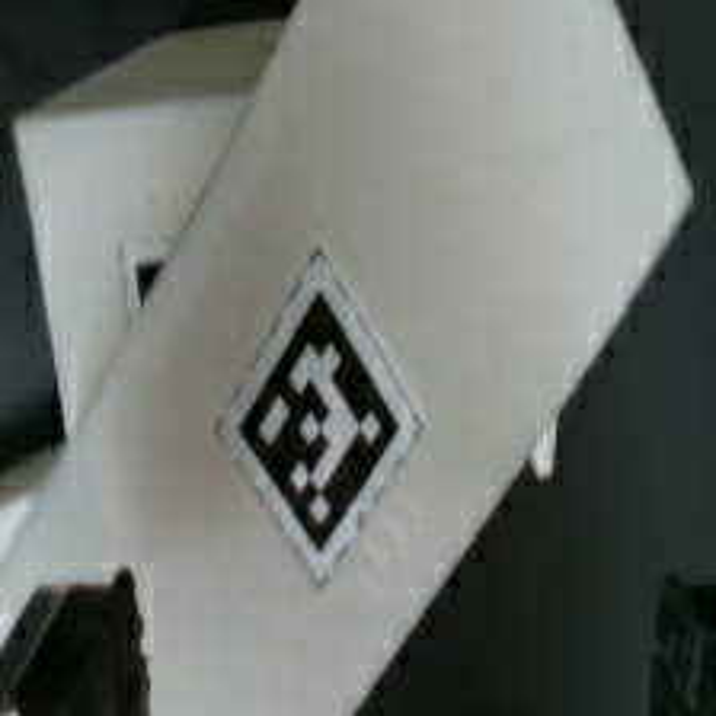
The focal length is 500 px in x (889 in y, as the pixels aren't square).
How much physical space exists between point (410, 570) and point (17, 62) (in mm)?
227

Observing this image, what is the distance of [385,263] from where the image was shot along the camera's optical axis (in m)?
0.083

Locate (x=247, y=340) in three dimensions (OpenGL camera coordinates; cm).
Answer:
(-1.9, 0.1, -8.4)

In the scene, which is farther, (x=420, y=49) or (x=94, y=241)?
(x=94, y=241)

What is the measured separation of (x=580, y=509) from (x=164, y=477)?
0.270 meters

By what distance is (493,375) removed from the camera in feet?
0.289

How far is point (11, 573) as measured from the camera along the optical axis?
89mm

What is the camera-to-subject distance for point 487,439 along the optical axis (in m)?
0.090

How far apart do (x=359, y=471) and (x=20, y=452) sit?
24.6cm

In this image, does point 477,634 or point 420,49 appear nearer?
point 420,49

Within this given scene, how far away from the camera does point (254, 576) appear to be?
9.3 cm

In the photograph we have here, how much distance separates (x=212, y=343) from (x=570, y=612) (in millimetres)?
293

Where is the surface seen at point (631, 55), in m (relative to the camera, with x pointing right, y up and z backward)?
(0.043, 0.027, -0.081)

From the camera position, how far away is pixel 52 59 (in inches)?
8.82

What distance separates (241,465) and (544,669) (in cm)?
29.2

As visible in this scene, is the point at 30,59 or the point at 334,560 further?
the point at 30,59

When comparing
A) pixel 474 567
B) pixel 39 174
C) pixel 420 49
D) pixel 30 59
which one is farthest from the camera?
pixel 474 567

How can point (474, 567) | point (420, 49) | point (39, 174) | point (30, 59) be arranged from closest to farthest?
point (420, 49) < point (39, 174) < point (30, 59) < point (474, 567)

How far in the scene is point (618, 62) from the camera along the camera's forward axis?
0.263 ft

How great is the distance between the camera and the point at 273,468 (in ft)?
0.293

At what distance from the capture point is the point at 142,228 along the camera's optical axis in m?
0.108

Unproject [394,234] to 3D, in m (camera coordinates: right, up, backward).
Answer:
(0.005, 0.011, -0.082)
